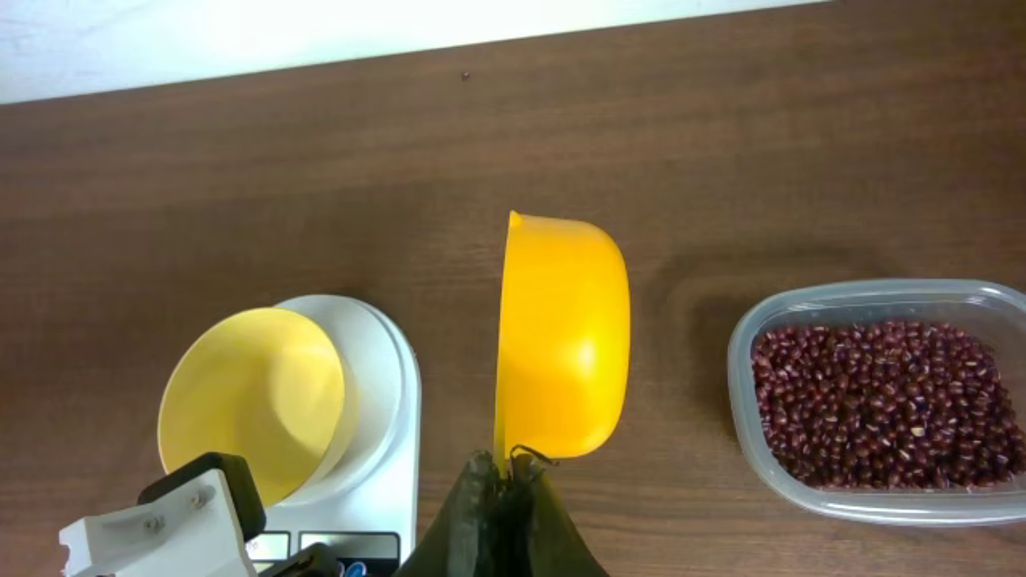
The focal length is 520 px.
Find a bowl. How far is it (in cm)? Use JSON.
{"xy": [254, 393], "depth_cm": 35.2}
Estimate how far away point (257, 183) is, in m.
0.475
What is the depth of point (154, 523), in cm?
22.3
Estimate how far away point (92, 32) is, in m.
0.484
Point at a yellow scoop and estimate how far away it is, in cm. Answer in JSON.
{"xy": [565, 318], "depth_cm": 10.0}
